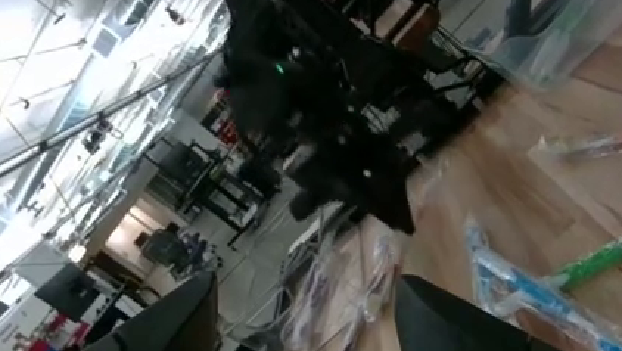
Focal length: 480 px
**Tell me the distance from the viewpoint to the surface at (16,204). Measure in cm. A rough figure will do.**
Approx. 499 cm.

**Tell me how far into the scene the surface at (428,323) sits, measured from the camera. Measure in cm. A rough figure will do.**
Approx. 9 cm.

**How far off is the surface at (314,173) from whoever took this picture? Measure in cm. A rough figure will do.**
Approx. 45 cm.

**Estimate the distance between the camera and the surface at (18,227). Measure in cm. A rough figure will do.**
Approx. 497 cm.

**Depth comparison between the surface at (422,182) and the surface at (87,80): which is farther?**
The surface at (87,80).

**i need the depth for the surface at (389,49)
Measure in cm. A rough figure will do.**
Approx. 68 cm.

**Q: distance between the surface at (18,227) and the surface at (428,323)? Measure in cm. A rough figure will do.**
Approx. 588 cm.

